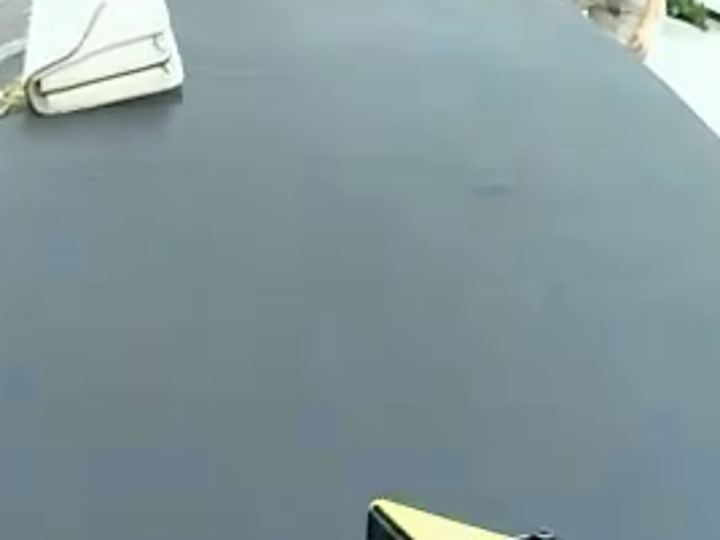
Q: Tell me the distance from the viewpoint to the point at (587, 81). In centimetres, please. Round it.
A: 70 cm.
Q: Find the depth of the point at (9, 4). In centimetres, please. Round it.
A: 66 cm.
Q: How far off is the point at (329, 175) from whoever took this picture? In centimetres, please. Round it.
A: 43 cm.
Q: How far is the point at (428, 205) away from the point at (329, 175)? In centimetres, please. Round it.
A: 8 cm.
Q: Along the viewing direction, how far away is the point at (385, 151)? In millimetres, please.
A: 469 mm.
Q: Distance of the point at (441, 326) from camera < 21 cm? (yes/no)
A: No.
